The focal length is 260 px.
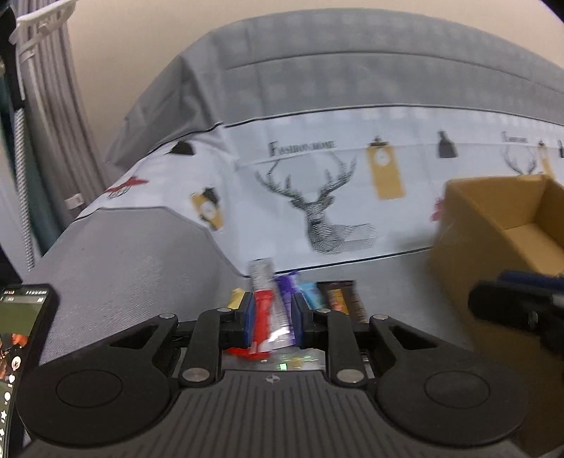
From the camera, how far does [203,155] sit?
0.45 meters

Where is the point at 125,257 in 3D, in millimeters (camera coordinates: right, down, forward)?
(-134, 19, 207)

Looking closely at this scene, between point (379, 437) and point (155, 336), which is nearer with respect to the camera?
point (379, 437)

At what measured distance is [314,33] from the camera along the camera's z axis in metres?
0.43

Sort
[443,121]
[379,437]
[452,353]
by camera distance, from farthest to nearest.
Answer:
[443,121], [452,353], [379,437]

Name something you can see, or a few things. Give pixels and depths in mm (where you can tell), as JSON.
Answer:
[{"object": "phone", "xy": [21, 338]}, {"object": "sofa cover", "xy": [317, 183], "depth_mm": 479}, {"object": "open cardboard box", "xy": [500, 233], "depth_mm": 191}]

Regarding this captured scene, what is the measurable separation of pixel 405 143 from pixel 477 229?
1.003ft

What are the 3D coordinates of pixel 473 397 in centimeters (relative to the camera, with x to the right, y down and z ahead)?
(4.7, 3.9, 4.0)

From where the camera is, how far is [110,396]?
0.04m

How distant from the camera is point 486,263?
8.56 inches

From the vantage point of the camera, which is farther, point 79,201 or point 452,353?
point 79,201

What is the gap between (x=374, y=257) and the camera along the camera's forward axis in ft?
1.27

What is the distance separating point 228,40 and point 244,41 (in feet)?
0.11

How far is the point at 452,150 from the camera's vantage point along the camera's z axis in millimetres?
465

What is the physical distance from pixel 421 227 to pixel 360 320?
0.804 ft

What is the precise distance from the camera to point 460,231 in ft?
0.88

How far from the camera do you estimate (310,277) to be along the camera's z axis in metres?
0.37

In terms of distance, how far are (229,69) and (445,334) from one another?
23.14 inches
